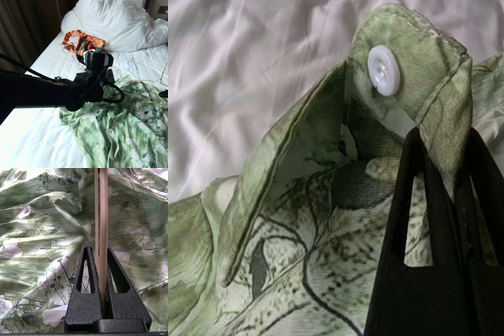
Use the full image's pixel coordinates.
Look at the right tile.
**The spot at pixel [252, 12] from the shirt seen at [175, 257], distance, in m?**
Roughly 0.198 m.

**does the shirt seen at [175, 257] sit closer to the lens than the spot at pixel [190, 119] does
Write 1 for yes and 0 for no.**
1

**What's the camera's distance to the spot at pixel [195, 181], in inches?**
Roughly 12.0 in.

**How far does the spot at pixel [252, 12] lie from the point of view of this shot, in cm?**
Roughly 35.8 cm.

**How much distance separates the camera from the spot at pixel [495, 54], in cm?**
Roughly 38.4 cm.

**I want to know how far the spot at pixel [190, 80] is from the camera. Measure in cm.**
Roughly 32.8 cm.

